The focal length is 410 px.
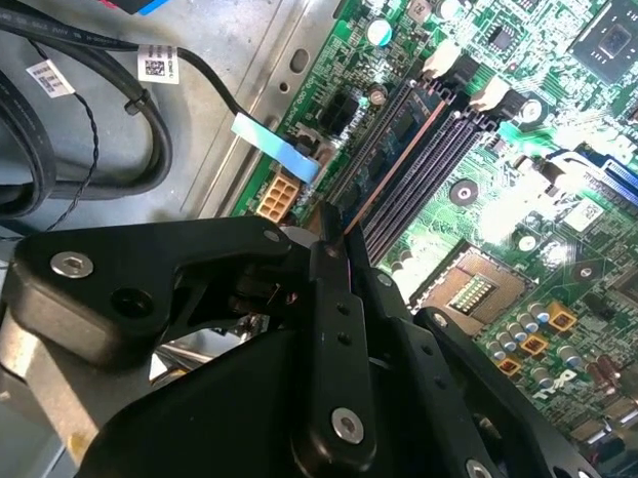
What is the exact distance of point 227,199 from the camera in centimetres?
18.5

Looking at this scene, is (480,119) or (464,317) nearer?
(480,119)

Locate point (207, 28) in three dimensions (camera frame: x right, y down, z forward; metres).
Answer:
(-0.043, -0.082, 0.156)

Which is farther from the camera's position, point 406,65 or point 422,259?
point 422,259

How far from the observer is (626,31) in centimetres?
14.1

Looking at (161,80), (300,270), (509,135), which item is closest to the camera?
(300,270)

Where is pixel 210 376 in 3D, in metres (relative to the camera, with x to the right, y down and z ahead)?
(-0.018, 0.024, 0.069)

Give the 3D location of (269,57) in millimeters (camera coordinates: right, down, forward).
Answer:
(-20, -72, 160)

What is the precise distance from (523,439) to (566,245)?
0.128m

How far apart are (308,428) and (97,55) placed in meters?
0.148

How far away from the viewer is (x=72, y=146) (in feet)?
0.583

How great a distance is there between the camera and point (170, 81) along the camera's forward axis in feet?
0.455

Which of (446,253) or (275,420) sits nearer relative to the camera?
(275,420)

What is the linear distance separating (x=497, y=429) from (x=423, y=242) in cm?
10.2

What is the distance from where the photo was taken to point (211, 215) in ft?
0.621

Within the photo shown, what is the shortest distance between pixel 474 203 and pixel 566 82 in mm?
55

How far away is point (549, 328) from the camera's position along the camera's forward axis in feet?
0.669

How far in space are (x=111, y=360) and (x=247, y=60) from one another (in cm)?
13.3

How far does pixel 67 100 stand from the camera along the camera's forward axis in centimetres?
16.7

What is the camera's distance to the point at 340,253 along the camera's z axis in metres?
0.125

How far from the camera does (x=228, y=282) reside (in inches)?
4.07

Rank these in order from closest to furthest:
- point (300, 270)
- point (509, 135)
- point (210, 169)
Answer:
point (300, 270), point (509, 135), point (210, 169)

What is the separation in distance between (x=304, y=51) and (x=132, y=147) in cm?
8.7
